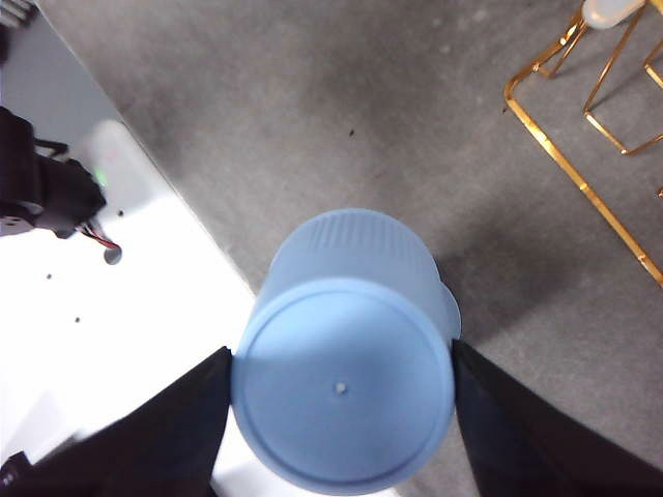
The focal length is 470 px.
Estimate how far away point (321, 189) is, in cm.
39.6
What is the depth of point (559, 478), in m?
0.071
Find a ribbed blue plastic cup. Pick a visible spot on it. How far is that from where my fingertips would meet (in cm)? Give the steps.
Where the fingertips would meet: pixel (343, 359), depth ≈ 12.3 cm
Ribbed blue plastic cup: pixel (347, 395), depth ≈ 12.0 cm
Forward = object depth − fingertip depth = 12.0 − 12.3 = -0.3 cm
Right of the fingertips ≈ 0.1 cm
Down from the fingertips ≈ 0.8 cm
Straight-line distance = √(forward² + right² + down²) = √((-0.3)² + 0.1² + 0.8²) = 0.9 cm
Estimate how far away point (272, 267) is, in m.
0.148
